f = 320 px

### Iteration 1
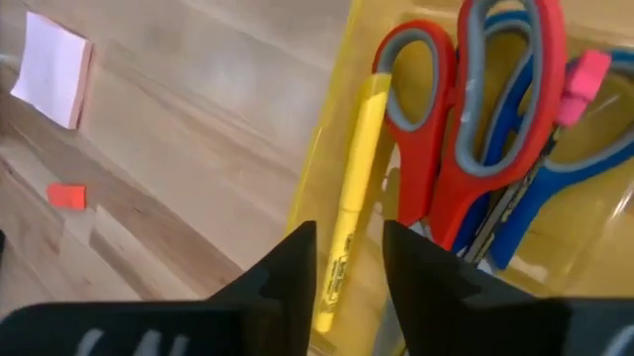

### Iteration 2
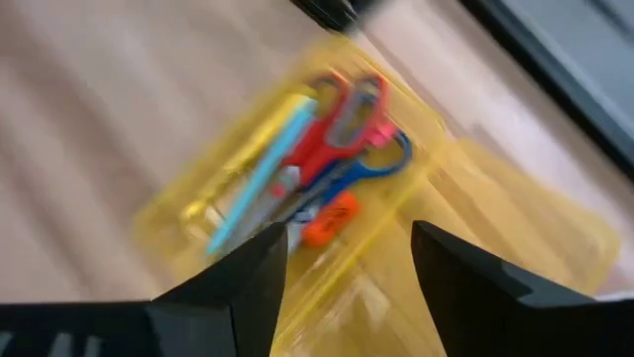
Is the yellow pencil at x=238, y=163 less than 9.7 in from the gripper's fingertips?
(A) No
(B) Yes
B
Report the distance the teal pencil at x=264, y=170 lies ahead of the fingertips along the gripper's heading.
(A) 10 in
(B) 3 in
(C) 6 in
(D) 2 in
C
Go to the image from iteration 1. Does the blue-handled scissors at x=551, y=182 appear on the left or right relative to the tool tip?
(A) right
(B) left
A
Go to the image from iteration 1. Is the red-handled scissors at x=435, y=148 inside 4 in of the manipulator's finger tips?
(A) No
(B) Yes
B
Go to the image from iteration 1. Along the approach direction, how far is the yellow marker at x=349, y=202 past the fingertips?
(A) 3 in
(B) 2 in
B
